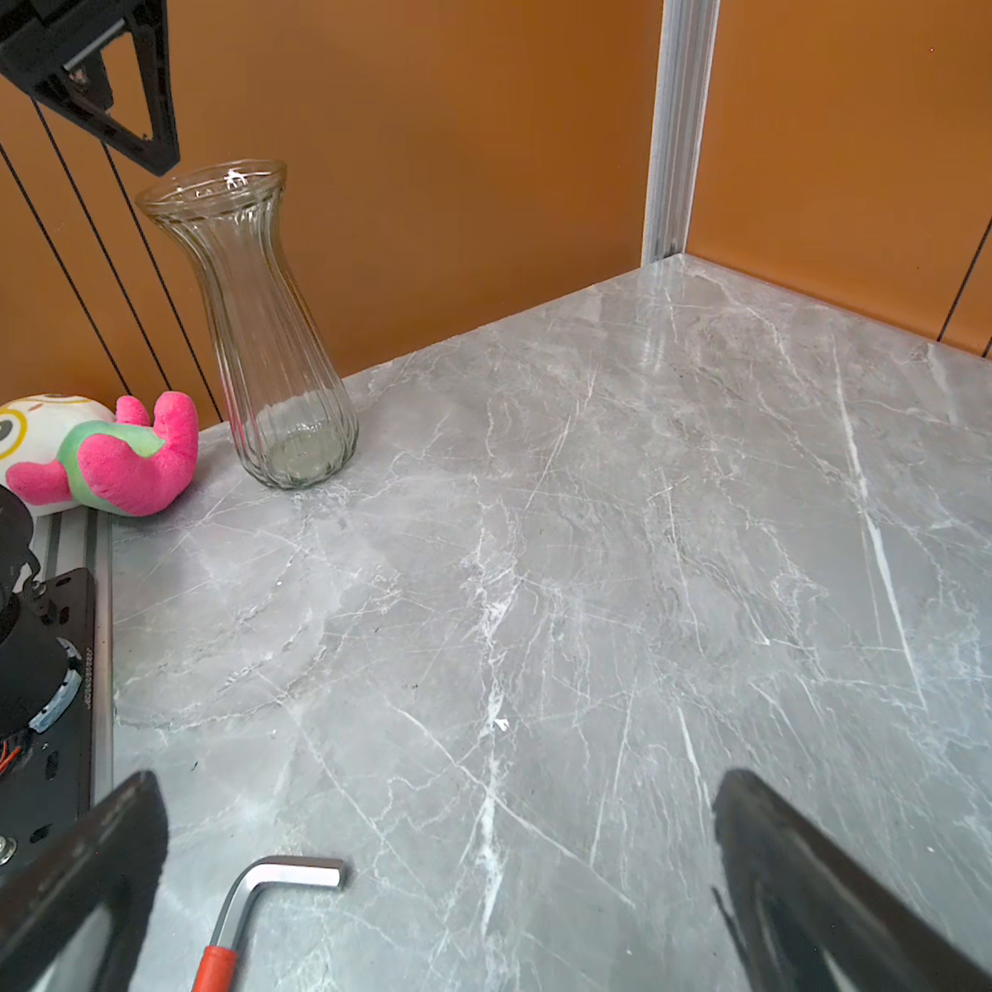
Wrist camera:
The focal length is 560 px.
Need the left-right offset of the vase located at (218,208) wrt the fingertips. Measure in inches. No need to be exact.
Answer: 5 in to the left.
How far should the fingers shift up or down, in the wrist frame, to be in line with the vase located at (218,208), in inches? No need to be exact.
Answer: 3 in up.
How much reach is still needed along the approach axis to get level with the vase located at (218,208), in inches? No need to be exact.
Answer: Around 13 in.
